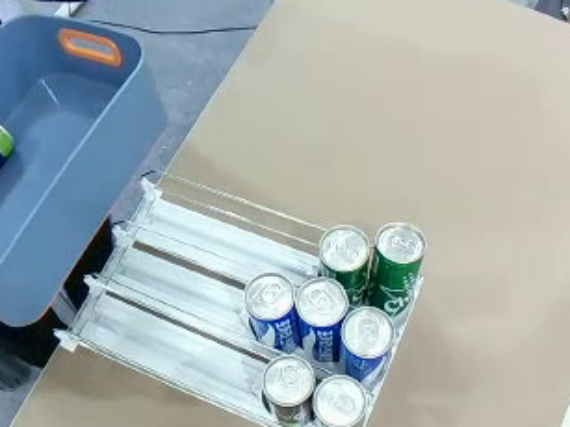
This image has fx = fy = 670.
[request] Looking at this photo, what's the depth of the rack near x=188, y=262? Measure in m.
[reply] About 0.83 m from the camera.
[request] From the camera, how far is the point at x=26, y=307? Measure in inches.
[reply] I'd estimate 22 in.
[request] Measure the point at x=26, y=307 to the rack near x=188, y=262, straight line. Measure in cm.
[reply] They're about 29 cm apart.
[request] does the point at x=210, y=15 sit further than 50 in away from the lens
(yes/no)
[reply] Yes.
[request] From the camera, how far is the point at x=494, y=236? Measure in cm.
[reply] About 83 cm from the camera.
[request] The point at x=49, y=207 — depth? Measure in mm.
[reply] 545 mm.
